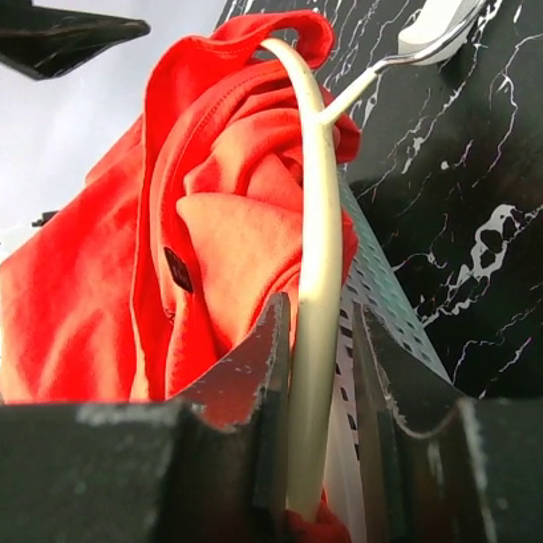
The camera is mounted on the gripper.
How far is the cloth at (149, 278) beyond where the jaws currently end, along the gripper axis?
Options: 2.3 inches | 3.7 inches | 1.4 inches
2.3 inches
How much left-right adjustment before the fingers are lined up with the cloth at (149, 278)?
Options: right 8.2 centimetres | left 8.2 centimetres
left 8.2 centimetres
